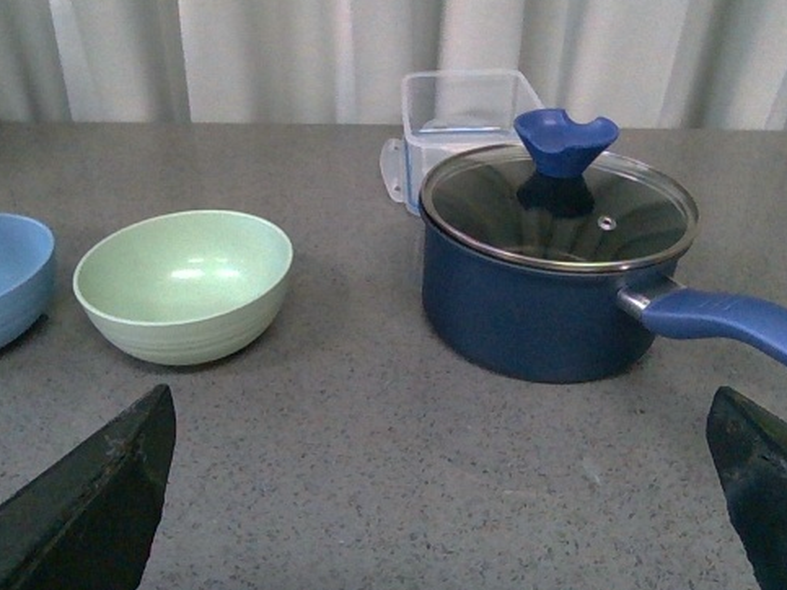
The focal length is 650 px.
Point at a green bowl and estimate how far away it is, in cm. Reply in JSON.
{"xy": [183, 286], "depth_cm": 46.1}
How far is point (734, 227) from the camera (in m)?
0.565
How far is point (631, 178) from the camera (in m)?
0.418
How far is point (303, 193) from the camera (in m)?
0.623
